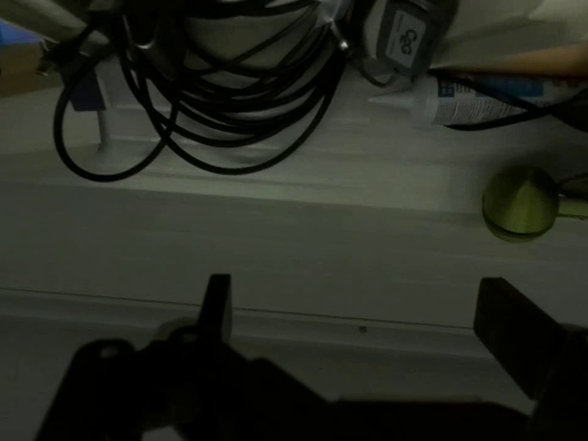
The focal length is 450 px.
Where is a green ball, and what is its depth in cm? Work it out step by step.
Location: (517, 204)
Endpoints: (520, 165), (520, 239)
Apparent span = 239 - 165 = 74 px
Real span ≈ 6.3 cm
Depth = focal length × real span / apparent span = 450 × 6.3 / 74 = 38.3 cm
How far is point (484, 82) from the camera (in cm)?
35.0
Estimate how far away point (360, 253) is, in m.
0.43
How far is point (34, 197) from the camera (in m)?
0.45
